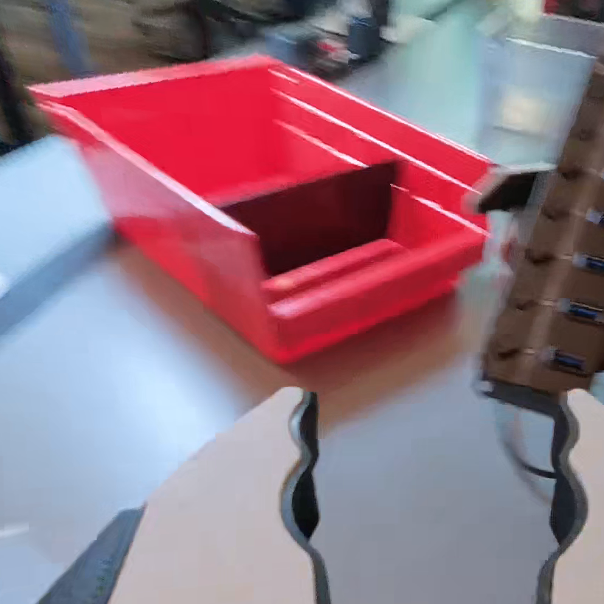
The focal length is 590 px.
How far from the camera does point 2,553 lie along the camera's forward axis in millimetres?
216

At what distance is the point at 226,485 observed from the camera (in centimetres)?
9.7

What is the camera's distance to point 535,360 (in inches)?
8.63

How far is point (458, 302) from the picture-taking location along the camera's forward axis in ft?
1.61

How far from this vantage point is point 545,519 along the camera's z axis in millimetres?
304

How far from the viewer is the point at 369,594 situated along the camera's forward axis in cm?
27.7

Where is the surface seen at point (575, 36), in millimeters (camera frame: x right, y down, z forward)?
(396, -371, 884)

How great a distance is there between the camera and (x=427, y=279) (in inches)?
18.07

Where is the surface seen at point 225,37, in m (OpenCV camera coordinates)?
(-0.366, -1.450, 4.044)

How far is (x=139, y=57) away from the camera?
3721 millimetres

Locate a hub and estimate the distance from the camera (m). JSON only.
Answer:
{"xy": [588, 249], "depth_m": 0.231}

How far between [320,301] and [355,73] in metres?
0.70

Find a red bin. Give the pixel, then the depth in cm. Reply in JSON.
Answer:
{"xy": [265, 203], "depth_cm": 46.9}

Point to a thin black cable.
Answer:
[540, 470]
